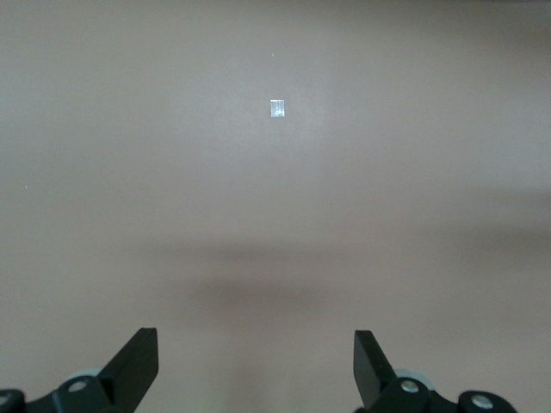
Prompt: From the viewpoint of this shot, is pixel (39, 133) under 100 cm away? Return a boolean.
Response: true

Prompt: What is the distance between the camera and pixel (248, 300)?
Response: 64.9 cm

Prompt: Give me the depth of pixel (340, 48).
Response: 58.7 cm

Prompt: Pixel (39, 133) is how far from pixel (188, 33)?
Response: 31.8 cm

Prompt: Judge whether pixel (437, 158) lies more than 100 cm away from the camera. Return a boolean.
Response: false

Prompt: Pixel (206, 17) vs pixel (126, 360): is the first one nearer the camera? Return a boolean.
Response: false

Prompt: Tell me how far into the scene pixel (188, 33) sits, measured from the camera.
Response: 57.2 cm

